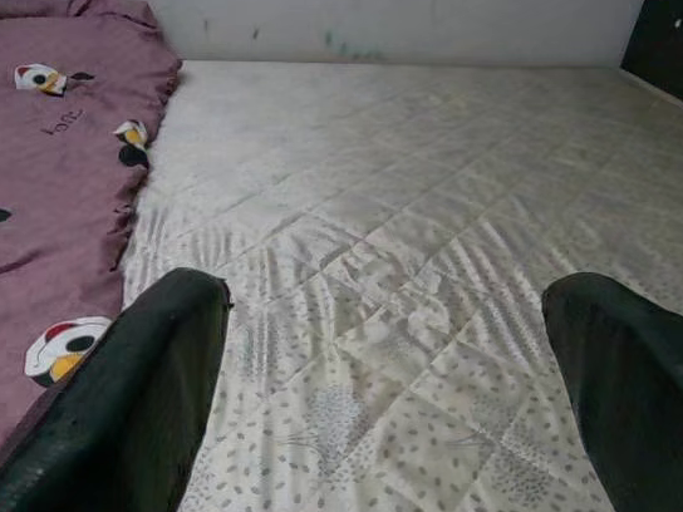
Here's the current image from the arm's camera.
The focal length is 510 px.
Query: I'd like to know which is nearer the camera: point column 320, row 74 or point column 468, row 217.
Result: Point column 468, row 217, by the look of it.
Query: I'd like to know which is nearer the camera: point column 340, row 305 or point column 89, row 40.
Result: Point column 340, row 305, by the look of it.
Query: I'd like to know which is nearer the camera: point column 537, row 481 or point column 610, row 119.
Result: Point column 537, row 481, by the look of it.
